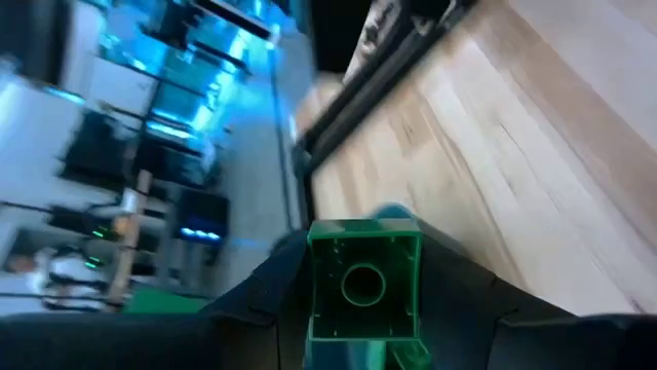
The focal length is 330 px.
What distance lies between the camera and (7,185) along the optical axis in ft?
10.762

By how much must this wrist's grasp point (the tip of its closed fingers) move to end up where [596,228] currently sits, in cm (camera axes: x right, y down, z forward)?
(17.5, 1.0, 11.9)

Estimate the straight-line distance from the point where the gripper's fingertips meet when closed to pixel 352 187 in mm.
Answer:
365

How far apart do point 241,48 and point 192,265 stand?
2824mm

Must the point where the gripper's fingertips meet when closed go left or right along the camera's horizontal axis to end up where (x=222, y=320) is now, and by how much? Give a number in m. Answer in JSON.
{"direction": "left", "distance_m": 0.022}

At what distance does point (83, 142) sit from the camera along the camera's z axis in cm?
362.7

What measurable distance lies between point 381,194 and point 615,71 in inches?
9.80

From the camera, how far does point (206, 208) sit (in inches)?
151.30

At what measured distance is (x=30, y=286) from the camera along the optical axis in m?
3.128

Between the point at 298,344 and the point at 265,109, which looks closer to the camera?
the point at 298,344

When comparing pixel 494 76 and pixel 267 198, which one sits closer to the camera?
pixel 494 76

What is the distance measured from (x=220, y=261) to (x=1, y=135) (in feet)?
8.332

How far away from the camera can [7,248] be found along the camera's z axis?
3.176 metres

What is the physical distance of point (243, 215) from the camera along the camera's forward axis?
134.45 inches

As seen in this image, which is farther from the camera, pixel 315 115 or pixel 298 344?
pixel 315 115

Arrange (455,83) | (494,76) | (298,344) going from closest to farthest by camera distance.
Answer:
1. (298,344)
2. (494,76)
3. (455,83)

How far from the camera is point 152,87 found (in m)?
3.968

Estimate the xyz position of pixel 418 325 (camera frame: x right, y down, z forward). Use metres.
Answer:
(0.024, 0.038, 0.091)

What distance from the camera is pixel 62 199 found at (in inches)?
134.82

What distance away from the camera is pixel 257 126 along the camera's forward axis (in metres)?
3.751

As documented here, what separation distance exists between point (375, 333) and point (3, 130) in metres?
4.736

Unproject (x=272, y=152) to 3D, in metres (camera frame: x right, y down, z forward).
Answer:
(-0.566, -0.337, 3.207)

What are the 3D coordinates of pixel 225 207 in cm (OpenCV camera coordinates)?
(-125.6, 23.0, 393.7)

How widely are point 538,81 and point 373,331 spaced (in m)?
0.288

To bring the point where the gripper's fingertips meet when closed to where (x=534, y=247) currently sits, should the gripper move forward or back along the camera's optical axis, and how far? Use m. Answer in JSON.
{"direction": "forward", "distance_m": 0.149}

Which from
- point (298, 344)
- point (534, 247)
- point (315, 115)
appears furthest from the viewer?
point (315, 115)

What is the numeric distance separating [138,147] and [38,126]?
94.8 centimetres
